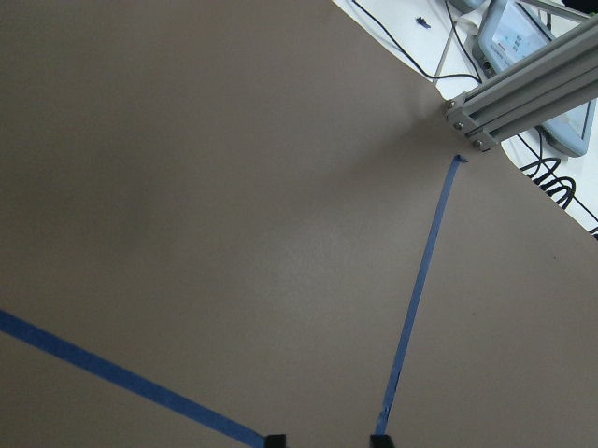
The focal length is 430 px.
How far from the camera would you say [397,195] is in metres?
0.42

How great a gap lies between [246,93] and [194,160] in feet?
0.26

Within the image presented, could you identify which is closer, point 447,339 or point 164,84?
point 164,84

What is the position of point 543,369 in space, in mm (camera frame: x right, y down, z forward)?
(260, 152, 462)

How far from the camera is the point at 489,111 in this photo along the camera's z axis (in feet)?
1.49

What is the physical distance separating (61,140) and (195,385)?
18.2 centimetres

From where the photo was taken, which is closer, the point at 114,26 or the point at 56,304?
the point at 56,304

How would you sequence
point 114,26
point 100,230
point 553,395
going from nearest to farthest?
point 100,230 → point 114,26 → point 553,395

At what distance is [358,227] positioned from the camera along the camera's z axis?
386mm

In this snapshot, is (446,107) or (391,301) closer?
(391,301)

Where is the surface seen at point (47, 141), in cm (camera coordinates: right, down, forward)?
(-16.2, -5.5, 27.8)

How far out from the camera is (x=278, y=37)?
15.64 inches

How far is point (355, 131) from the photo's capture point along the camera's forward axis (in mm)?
416

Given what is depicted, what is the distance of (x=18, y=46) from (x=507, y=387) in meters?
0.50

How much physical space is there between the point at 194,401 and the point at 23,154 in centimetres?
19.0

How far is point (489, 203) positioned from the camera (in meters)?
0.49

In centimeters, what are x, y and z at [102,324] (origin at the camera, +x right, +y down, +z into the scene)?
(-12.1, 6.0, 26.7)

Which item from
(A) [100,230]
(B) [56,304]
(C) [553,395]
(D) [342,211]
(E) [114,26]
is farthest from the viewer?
(C) [553,395]

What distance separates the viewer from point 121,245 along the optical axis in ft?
0.93

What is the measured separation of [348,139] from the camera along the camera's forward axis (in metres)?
0.41

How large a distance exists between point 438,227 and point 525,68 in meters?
0.17

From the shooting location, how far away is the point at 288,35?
404 mm

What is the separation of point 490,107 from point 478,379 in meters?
0.27
